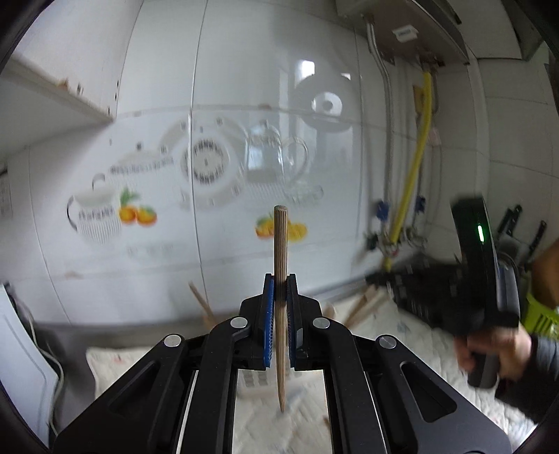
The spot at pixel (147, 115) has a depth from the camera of 24.0 cm.
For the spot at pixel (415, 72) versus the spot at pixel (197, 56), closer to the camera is the spot at pixel (197, 56).
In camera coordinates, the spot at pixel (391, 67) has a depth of 38.6 cm.
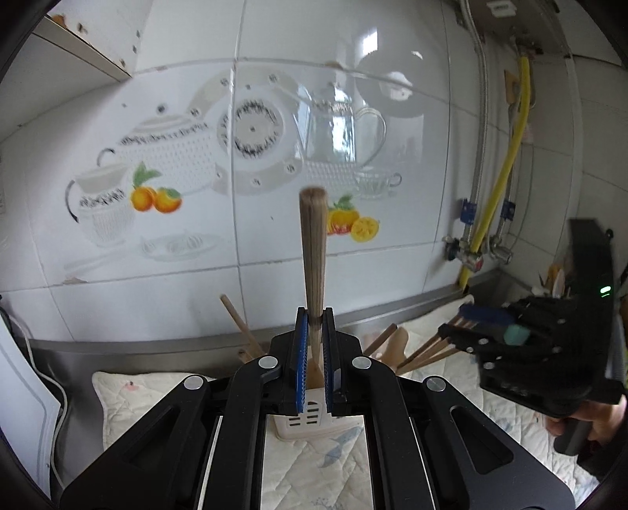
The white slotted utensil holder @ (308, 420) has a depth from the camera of 25.1 cm.
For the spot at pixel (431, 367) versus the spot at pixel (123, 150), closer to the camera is the spot at pixel (123, 150).
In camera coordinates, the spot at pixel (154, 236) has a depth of 23.7 cm.
